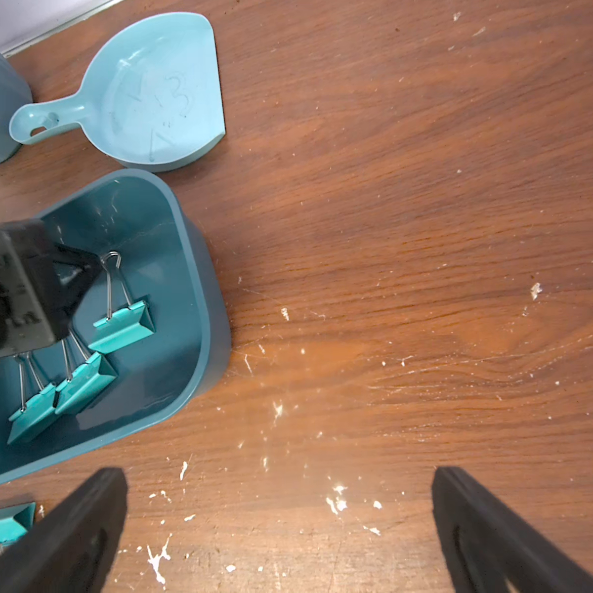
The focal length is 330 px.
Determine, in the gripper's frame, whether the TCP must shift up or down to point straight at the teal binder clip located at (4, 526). down
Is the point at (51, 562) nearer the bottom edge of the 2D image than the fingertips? yes
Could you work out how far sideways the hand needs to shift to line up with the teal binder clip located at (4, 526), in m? left: 0.219
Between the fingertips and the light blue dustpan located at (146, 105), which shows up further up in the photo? the light blue dustpan located at (146, 105)
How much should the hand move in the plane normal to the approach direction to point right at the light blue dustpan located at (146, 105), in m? left: 0.114; up: 0.099
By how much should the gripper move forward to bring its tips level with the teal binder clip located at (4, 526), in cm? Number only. 10.7
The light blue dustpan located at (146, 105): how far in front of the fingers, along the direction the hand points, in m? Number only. 0.307
